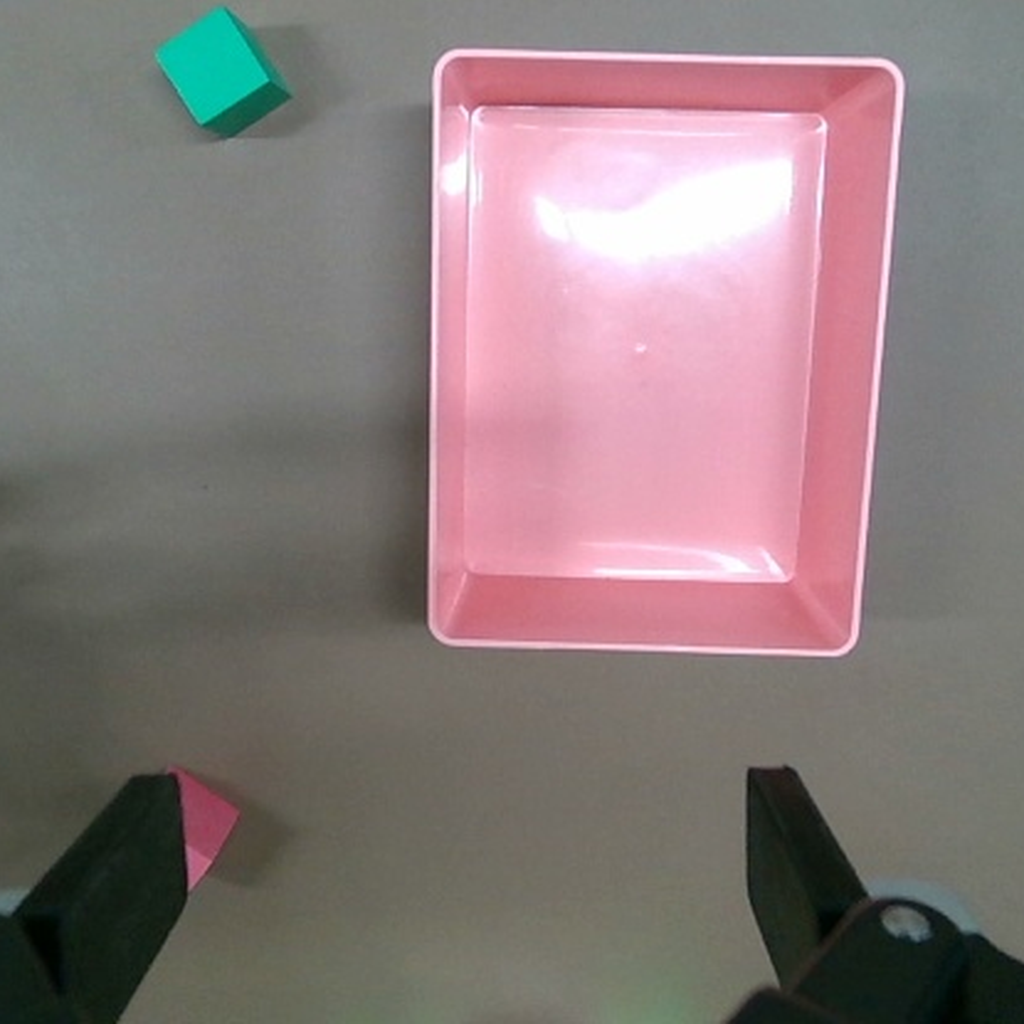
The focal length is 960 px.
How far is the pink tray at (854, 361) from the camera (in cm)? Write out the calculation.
Actual size ~ 32.1 cm
Edge pixels: (653, 649), (668, 57)
Size in pixels = sqrt((668 - 653)**2 + (649 - 57)**2) = 592 px
Depth = focal length * actual size / size in pixels = 960 * 32.1 / 592 = 52.1 cm
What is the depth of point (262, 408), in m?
0.622
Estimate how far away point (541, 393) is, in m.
0.616
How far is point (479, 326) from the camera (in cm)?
60.9
